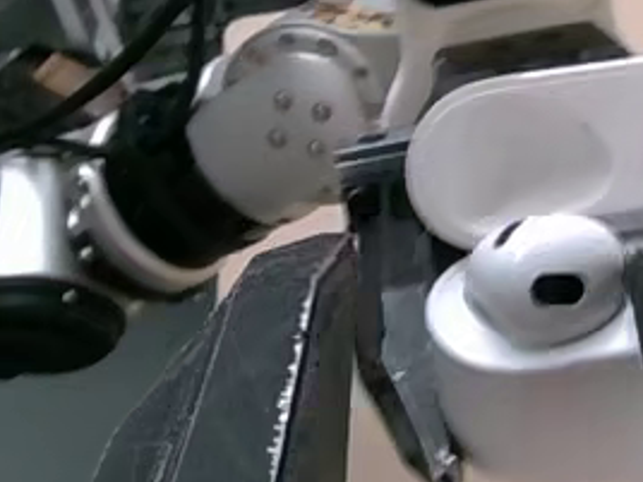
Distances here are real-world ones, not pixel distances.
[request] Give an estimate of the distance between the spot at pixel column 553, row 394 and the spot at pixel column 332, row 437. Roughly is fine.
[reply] They're about 4cm apart.
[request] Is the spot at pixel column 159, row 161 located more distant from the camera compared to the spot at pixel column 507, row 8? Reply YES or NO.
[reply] YES.
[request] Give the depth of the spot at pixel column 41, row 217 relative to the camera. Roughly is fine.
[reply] It's about 33cm away.
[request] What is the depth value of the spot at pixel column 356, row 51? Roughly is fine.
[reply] The spot at pixel column 356, row 51 sits about 27cm away.
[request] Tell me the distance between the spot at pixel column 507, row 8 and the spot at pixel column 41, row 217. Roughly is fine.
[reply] Roughly 20cm in a straight line.
